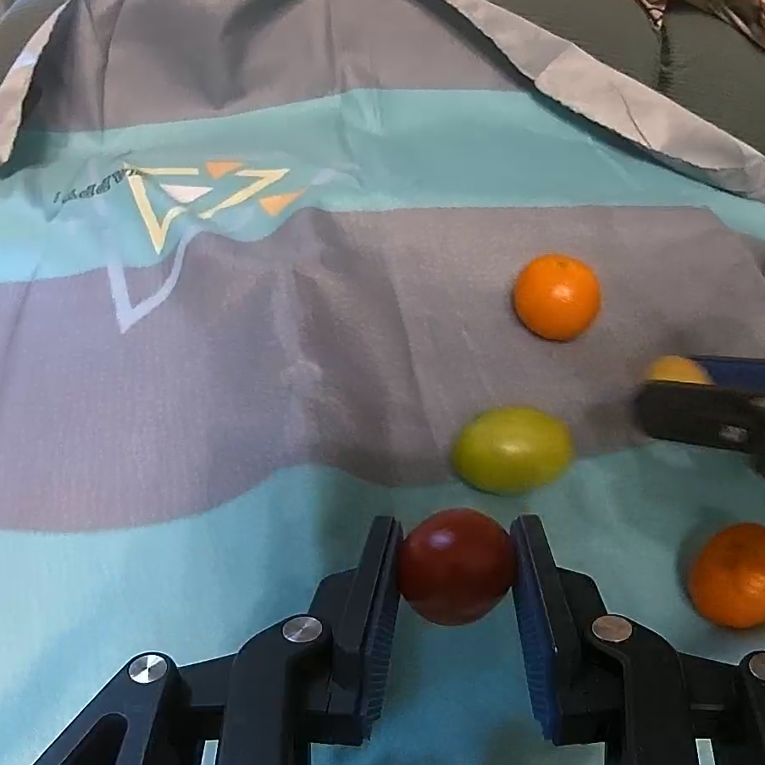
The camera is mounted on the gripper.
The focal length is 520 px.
Query: 0.012 m of clearance, enough for the small red tomato?
a. No
b. Yes
Result: a.
Query: How much distance separates the camera from the small red tomato?
a. 0.14 m
b. 0.07 m
c. 0.10 m
Result: c.
